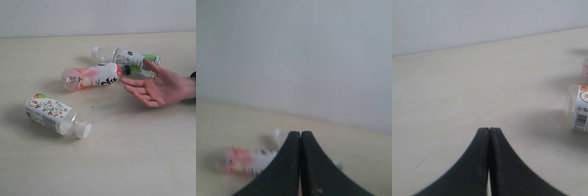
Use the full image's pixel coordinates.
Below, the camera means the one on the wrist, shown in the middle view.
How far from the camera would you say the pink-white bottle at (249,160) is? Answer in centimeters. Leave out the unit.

49.6

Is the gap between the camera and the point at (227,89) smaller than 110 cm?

Yes

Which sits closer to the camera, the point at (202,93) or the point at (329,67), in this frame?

point at (329,67)

